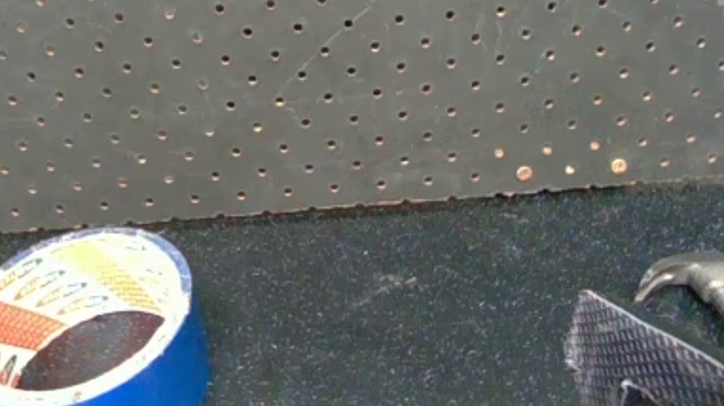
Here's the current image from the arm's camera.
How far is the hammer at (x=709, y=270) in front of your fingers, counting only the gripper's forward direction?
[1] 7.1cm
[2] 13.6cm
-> [2]
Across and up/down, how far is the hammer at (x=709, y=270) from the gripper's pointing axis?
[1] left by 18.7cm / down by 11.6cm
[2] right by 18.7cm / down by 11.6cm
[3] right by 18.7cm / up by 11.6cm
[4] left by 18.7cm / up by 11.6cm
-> [2]
